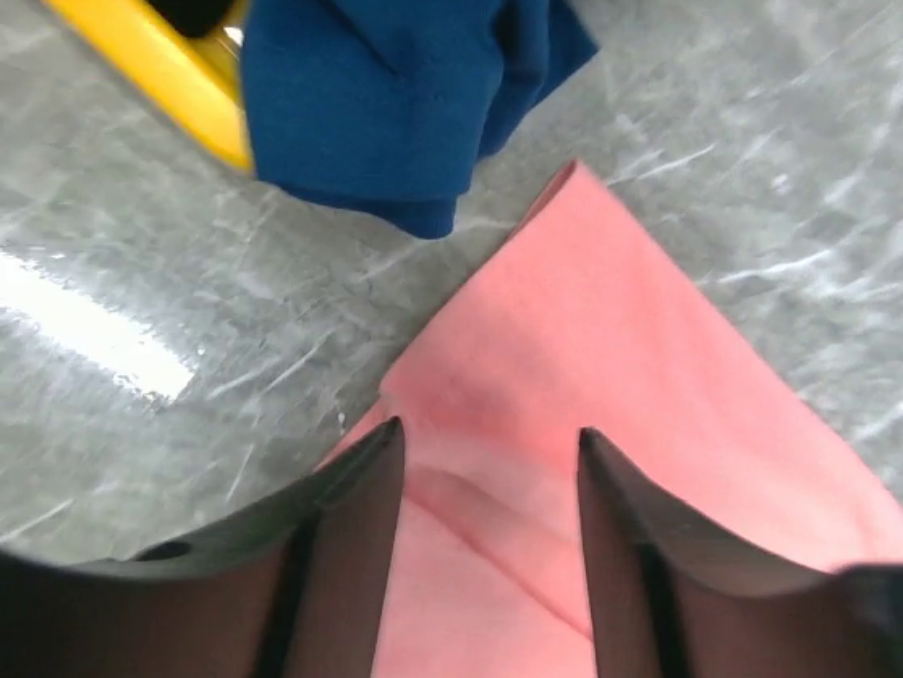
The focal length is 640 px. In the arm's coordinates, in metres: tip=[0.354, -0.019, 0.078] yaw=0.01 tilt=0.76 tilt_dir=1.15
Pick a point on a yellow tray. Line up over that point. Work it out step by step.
Yellow tray: pixel (188, 76)
Spot straight below the gripper: (427, 381)
Offset right in the picture ≈ -0.057 m
Offset up in the picture ≈ 0.076 m
Picture right, in the arm's axes = (cos(yaw), sin(yaw)) = (cos(0.01), sin(0.01)) = (1.000, 0.010)
Picture up, in the arm's axes = (-sin(yaw), cos(yaw)) = (-0.010, 1.000)
Move = offset right * picture right + offset up * picture up = -0.057 * (1.000, 0.010) + 0.076 * (-0.010, 1.000) = (-0.058, 0.075) m
Target = tip + move = (0.354, -0.019) + (-0.058, 0.075) = (0.296, 0.056) m
Distance to move = sqrt((-0.058)^2 + 0.075^2) = 0.095 m
Lined up already (within 0.02 m)? 0.095 >= 0.02, so no
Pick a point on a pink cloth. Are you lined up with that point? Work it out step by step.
Pink cloth: pixel (580, 329)
Spot straight below the gripper: (427, 381)
Offset right in the picture ≈ 0.054 m
Offset up in the picture ≈ 0.014 m
Picture right, in the arm's axes = (cos(yaw), sin(yaw)) = (cos(0.01), sin(0.01)) = (1.000, 0.010)
Picture up, in the arm's axes = (-sin(yaw), cos(yaw)) = (-0.010, 1.000)
Move = offset right * picture right + offset up * picture up = 0.054 * (1.000, 0.010) + 0.014 * (-0.010, 1.000) = (0.054, 0.015) m
Target = tip + move = (0.354, -0.019) + (0.054, 0.015) = (0.408, -0.004) m
Distance to move = sqrt(0.054^2 + 0.015^2) = 0.056 m
Lined up (within 0.02 m)? 0.056 >= 0.02, so no
